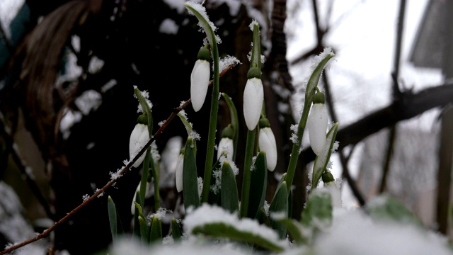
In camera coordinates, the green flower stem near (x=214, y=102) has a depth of 0.236 metres.
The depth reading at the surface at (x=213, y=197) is 0.248 metres.
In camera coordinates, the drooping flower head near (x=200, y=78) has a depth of 0.243 metres.
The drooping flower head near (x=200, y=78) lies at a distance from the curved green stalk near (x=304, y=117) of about 0.041 metres.
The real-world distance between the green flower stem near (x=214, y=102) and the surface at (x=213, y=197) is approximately 0.038 metres.
